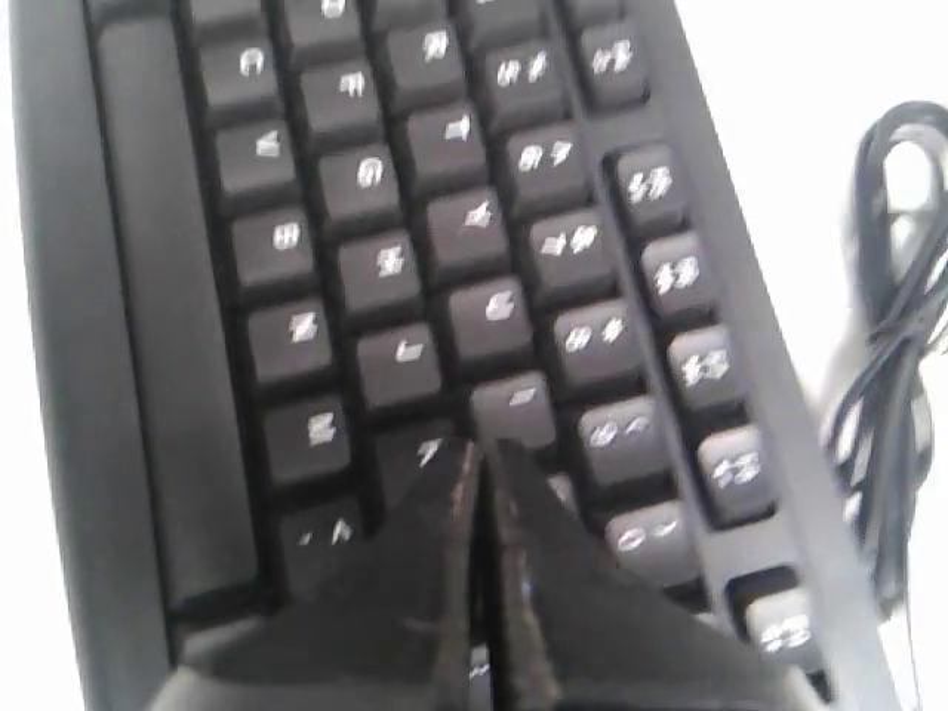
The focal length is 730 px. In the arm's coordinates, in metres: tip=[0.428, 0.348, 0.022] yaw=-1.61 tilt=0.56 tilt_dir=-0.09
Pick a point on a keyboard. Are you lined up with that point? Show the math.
Keyboard: at (372, 267)
Spot straight below the gripper: (476, 525)
Offset right in the image ≈ -0.021 m
Offset up in the image ≈ 0.049 m
Image right, in the arm's axes = (cos(yaw), sin(yaw)) = (cos(-1.61), sin(-1.61)) = (-0.039, -0.999)
Image up, in the arm's axes = (-sin(yaw), cos(yaw)) = (0.999, -0.039)
Move = offset right · image right + offset up · image up = -0.021 · (-0.039, -0.999) + 0.049 · (0.999, -0.039) = (0.050, 0.019) m
Goal = tip + move = (0.428, 0.348) + (0.050, 0.019) = (0.478, 0.367) m
Length of the move = √(0.050² + 0.019²) = 0.053 m
Lined up (within 0.02 m)? 0.053 ≥ 0.02, so no
